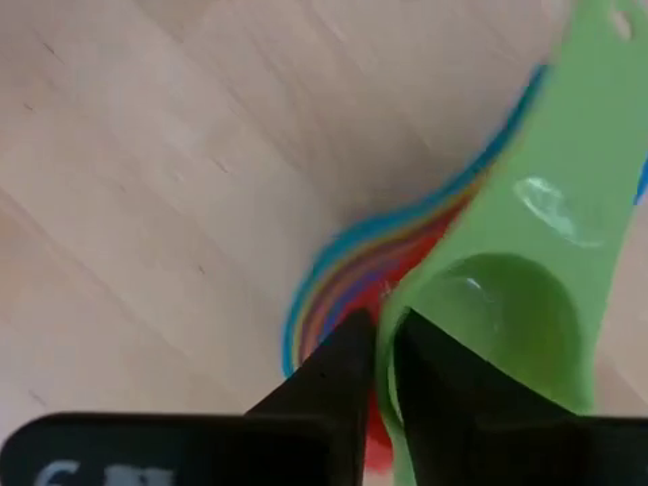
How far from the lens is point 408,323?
93 millimetres

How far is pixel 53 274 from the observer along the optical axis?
200 mm

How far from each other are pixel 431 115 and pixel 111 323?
171 mm

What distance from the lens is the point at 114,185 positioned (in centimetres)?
19.1

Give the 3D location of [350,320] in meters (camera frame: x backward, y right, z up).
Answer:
(-0.095, 0.006, -0.017)

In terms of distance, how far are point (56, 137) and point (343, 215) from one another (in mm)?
126

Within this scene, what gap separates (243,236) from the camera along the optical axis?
19.4 centimetres

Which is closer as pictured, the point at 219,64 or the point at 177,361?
the point at 219,64

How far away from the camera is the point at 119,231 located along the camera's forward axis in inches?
7.67

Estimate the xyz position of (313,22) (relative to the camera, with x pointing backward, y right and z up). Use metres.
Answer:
(-0.175, -0.004, 0.088)

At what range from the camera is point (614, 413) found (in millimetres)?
205

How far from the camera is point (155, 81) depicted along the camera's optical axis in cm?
18.1

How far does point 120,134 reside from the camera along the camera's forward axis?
0.186m

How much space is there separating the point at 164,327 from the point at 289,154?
9.8 cm

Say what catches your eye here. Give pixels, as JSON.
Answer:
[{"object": "green measuring cup", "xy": [512, 297]}]

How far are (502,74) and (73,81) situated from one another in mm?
176

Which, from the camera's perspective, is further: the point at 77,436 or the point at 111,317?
the point at 111,317

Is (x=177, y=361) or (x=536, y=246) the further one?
(x=177, y=361)
